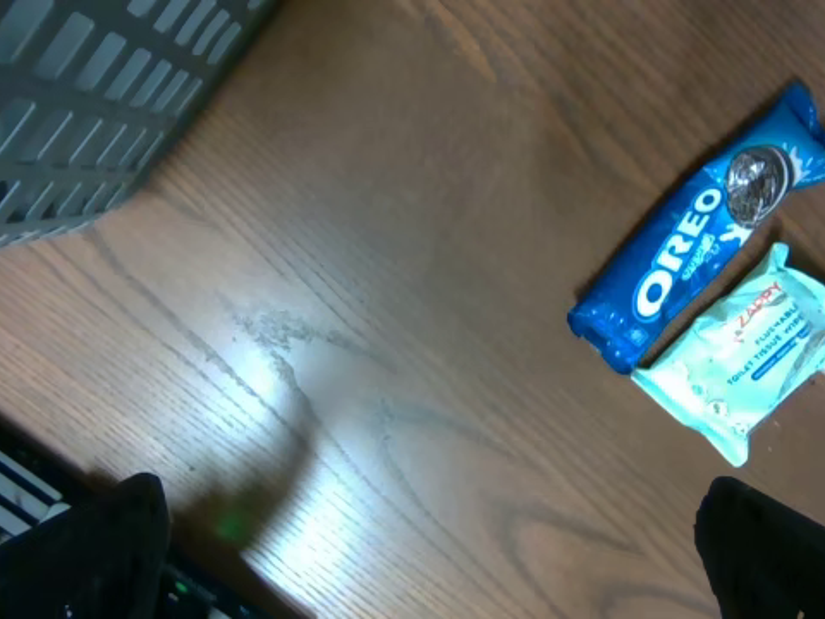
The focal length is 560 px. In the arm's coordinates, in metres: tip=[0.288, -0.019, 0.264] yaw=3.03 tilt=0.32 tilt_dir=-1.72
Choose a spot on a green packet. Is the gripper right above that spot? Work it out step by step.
Green packet: at (777, 329)
Where the gripper would land: (422, 306)
Error right in the image ≈ 0.208 m
Error up in the image ≈ -0.005 m
Image right, in the arm's axes = (cos(yaw), sin(yaw)) = (cos(3.03), sin(3.03)) = (-0.994, 0.111)
Image up, in the arm's axes = (-sin(yaw), cos(yaw)) = (-0.111, -0.994)
Move = error right × image right + error up × image up = 0.208 × (-0.994, 0.111) + (-0.005) × (-0.111, -0.994) = (-0.206, 0.028) m
Target = tip + move = (0.288, -0.019) + (-0.206, 0.028) = (0.082, 0.009) m
Length of the move = √((-0.206)² + 0.028²) = 0.208 m
Lined up (within 0.02 m)? 0.208 ≥ 0.02, so no
